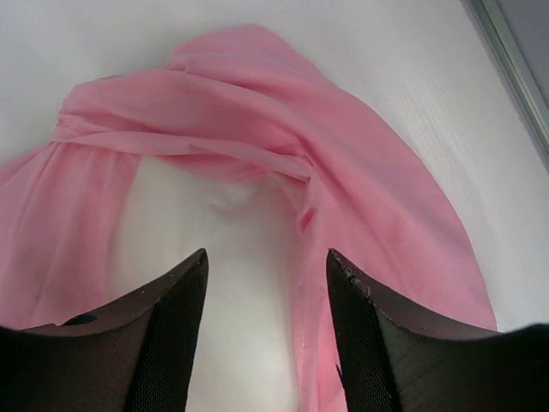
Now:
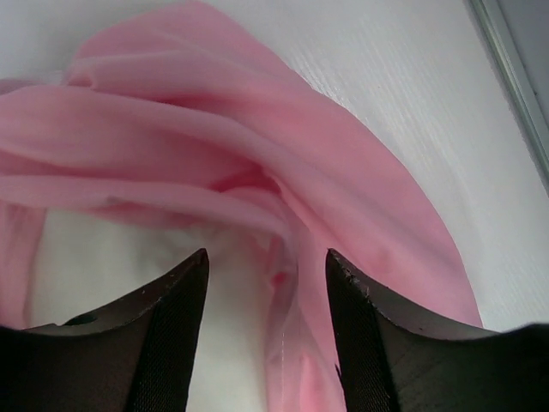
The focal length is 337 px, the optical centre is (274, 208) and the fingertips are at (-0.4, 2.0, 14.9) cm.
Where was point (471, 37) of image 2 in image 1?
[482, 59]
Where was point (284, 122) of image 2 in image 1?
[318, 109]
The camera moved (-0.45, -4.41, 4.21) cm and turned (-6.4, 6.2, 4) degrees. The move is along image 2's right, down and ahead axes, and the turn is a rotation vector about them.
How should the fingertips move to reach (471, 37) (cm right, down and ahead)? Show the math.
Same point in image 1: (482, 59)
Lens distortion: small
Without the rotation = (482, 59) rotated by (6.4, -6.2, -4) degrees = (433, 9)
Disparity in x = 433 − 471 = -38 px
Pixels from centre = 433 − 274 = 159 px
Depth = (focal length × move right − pixels from centre × move ahead) ÷ disparity = (337 × (-0.45) − 159 × 4.21) ÷ (-38) = (-151.65 − 669.39) ÷ (-38) = -821.04 ÷ (-38) = 21.6 cm
Right of the camera ≈ 12.8 cm
Down from the camera ≈ -11.2 cm
From the fingertips = (right, down, depth) − fingertips = (12.8, -11.2, 21.6) − (-0.4, 2.0, 14.9) = (13.2, -13.2, 6.7) cm
Between the fingers? no
